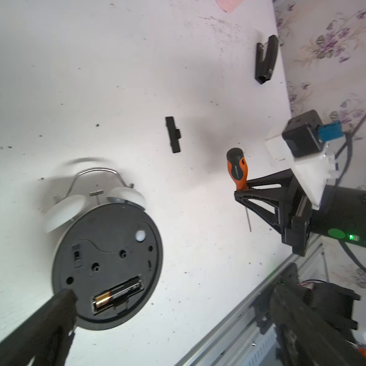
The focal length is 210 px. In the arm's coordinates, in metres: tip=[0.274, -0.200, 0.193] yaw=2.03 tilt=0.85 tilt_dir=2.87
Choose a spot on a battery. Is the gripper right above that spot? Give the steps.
Battery: pixel (116, 295)
Going straight down, the gripper lands at: (92, 250)
Gap right in the picture ≈ 0.027 m
Gap up in the picture ≈ -0.046 m
Picture right, in the arm's axes = (cos(yaw), sin(yaw)) = (cos(2.03), sin(2.03)) = (-0.443, 0.896)
Picture up, in the arm's axes = (-sin(yaw), cos(yaw)) = (-0.896, -0.443)
Move = gap right * picture right + gap up * picture up = 0.027 * (-0.443, 0.896) + (-0.046) * (-0.896, -0.443) = (0.029, 0.045) m
Target = tip + move = (0.274, -0.200) + (0.029, 0.045) = (0.303, -0.155) m
Length of the move = sqrt(0.029^2 + 0.045^2) = 0.054 m
Lined up (within 0.02 m)? 0.054 >= 0.02, so no
